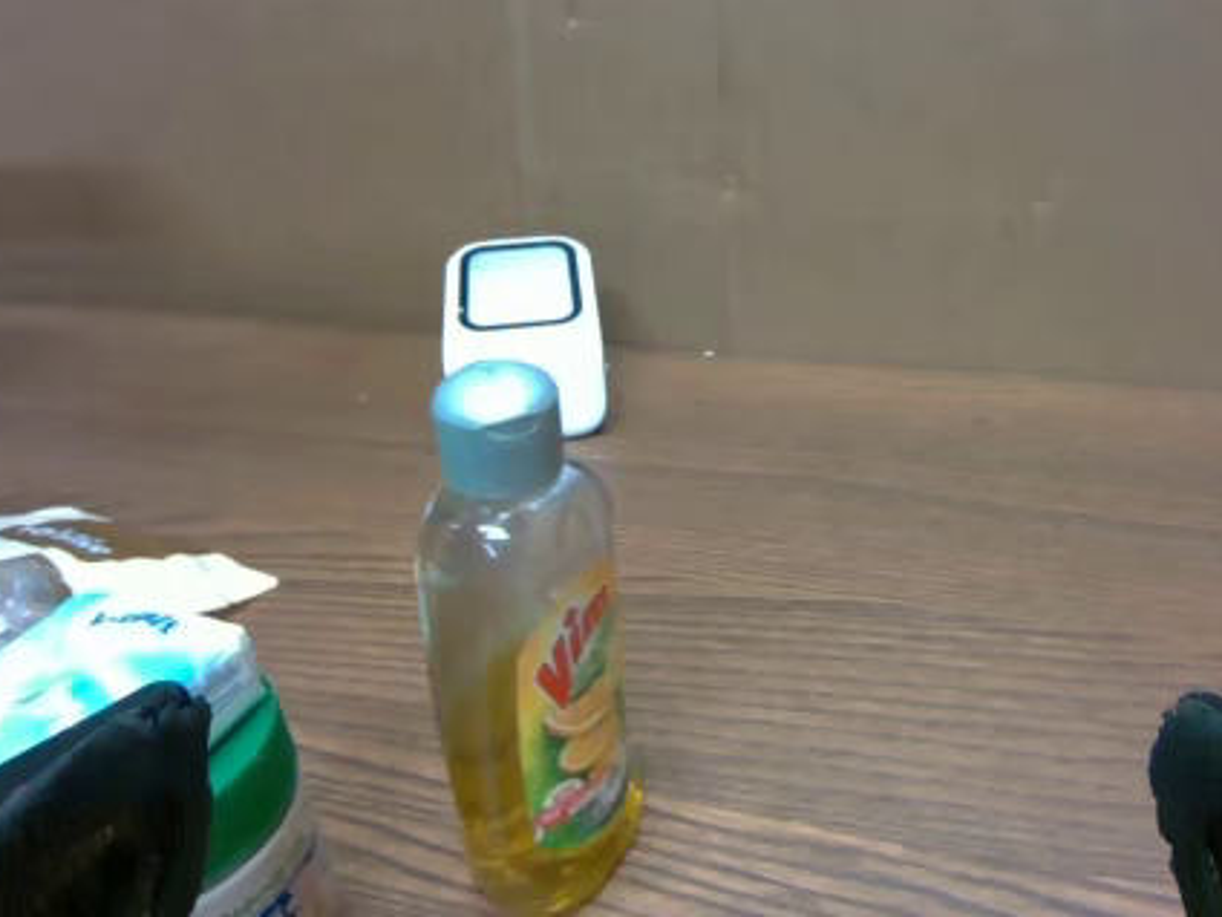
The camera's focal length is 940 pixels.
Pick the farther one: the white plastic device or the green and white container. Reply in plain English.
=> I'd go with the white plastic device.
